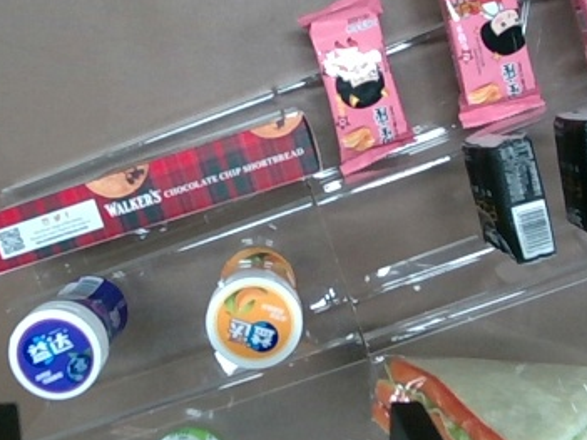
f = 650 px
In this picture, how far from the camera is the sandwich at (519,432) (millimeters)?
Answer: 309 mm
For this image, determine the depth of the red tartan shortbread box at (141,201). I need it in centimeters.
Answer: 40.9 cm
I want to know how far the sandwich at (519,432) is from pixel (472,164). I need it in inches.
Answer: 6.7 in
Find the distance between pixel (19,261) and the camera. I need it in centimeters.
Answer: 41.5 cm
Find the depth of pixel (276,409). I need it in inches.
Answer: 21.7 in
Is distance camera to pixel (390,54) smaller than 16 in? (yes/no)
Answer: No
